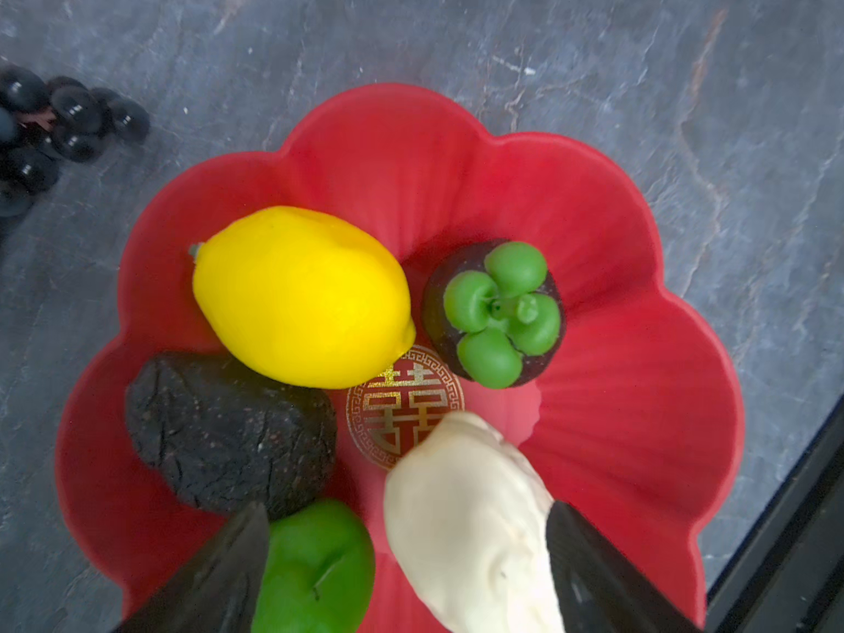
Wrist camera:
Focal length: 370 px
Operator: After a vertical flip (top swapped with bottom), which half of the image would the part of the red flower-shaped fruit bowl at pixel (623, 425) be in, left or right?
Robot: Right
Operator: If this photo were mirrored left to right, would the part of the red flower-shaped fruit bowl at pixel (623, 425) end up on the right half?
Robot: No
